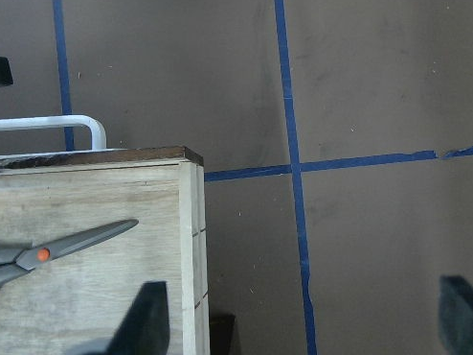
Where does the handle located at [64, 120] sit, left or right, with respect to the gripper?
A: left B: right
Answer:
A
Robot, how far forward along the gripper's axis is the handle located at [64, 120] from your fingertips?
A: 6.0 cm B: 11.1 cm C: 20.5 cm
Answer:
C
What vertical jog, in the gripper frame, puts the fingertips in line with the handle located at [64, 120]?
A: up 4.1 cm B: down 4.1 cm
Answer:
A
